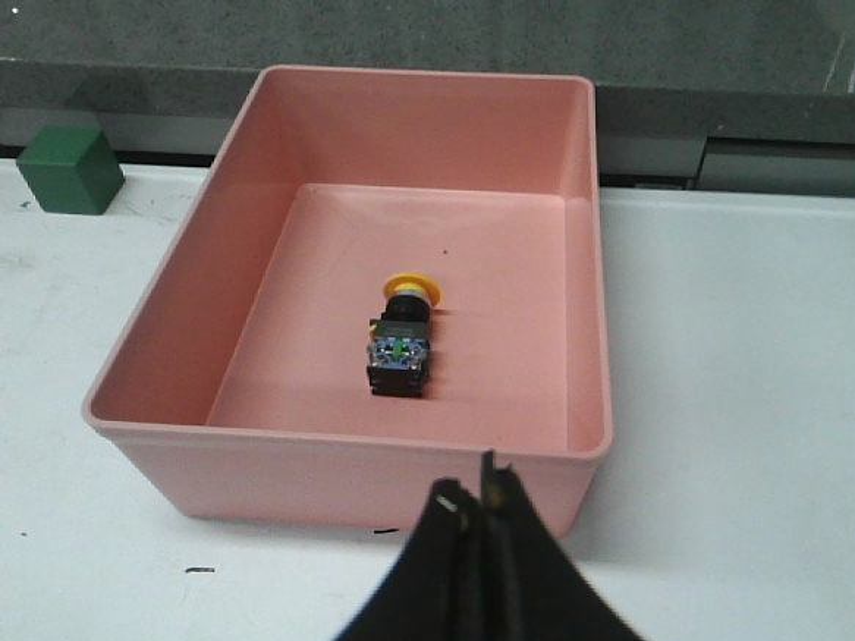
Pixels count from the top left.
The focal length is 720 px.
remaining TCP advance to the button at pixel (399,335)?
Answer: 12.5in along the approach axis.
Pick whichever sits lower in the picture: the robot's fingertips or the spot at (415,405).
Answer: In the picture, the robot's fingertips appear lower than the spot at (415,405).
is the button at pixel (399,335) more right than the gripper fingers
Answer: No.
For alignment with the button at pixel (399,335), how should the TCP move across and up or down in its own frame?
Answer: The gripper should go 1.8in left and 3.3in down.
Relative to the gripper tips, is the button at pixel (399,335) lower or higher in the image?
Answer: In the image, the button at pixel (399,335) appears higher than the gripper tips.
